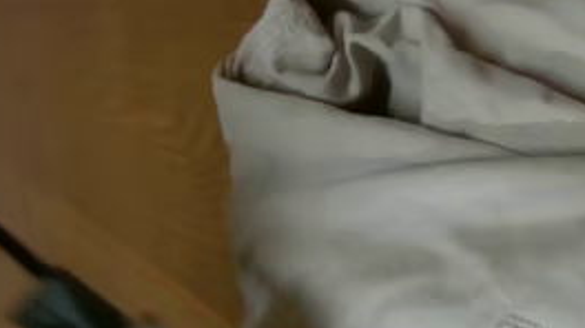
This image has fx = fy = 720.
**what depth is the spot at (x=162, y=34) at
Use a full sentence.**
The distance between the lens and the spot at (x=162, y=34) is 18.6 in.

**Where along the depth axis is the spot at (x=477, y=222), counting from the camera? Use a full sentence.**
The spot at (x=477, y=222) is at a depth of 7.8 in.

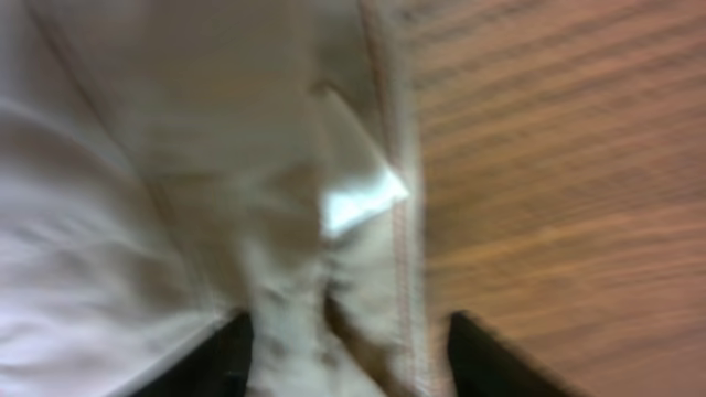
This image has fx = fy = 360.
**what depth is the spot at (x=627, y=222) at
Use a full sentence.**
The distance between the lens and the spot at (x=627, y=222) is 5.7 in.

**Where along the depth axis is the spot at (x=61, y=373), counting from the camera? Use a full sentence.**
The spot at (x=61, y=373) is at a depth of 5.3 in.

